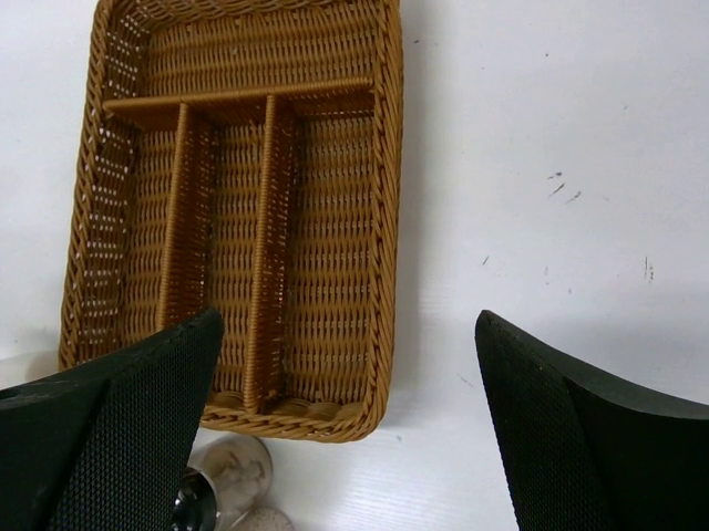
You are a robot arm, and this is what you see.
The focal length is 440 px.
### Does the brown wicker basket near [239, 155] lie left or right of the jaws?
Left.

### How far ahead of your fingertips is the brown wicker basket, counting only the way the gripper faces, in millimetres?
260 mm.

